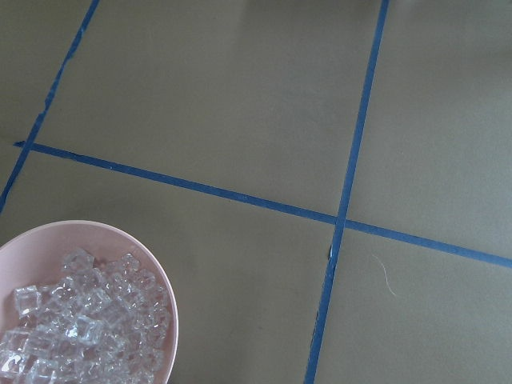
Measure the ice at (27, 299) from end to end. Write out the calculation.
Real size: about 2.5 cm
Endpoints: (25, 287), (30, 312)
Size in pixels = sqrt((30 - 25)^2 + (312 - 287)^2) = 25 px
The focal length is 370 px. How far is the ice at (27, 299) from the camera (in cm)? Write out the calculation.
Depth = focal length * real size / size in pixels = 370 * 2.5 / 25 = 37.0 cm
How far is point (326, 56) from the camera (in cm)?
50.3
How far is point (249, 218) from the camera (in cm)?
44.1
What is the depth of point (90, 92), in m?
0.49
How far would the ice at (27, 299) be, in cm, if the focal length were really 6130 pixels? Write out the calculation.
Depth = focal length * real size / size in pixels = 6130 * 2.5 / 25 = 613.0 cm
